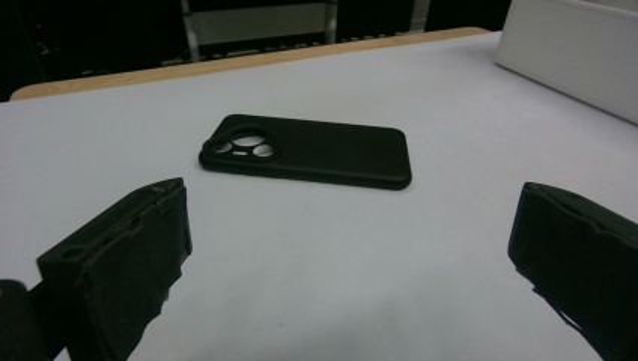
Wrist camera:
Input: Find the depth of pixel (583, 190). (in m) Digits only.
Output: 0.252
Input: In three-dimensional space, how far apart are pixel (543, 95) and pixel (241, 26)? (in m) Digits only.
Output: 1.528
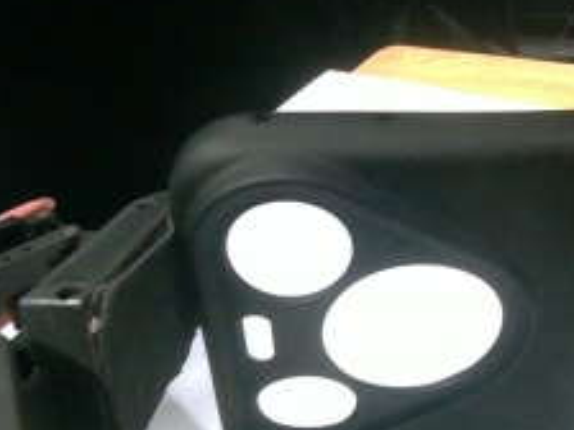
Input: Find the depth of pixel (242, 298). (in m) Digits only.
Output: 0.086
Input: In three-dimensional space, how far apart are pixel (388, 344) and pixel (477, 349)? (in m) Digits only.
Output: 0.014
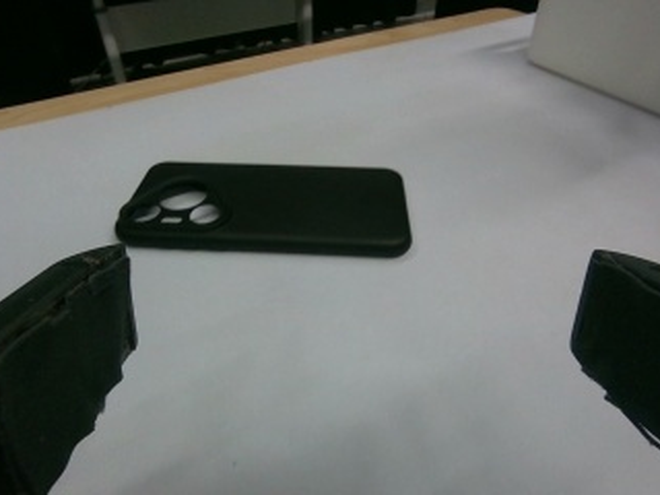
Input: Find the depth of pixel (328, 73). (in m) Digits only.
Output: 0.434
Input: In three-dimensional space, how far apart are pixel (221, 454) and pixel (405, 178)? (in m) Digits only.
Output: 0.205
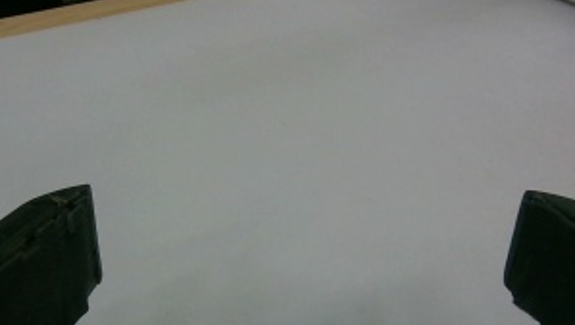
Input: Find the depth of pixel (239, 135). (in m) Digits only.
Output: 0.248
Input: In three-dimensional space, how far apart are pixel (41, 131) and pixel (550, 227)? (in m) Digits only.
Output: 0.260
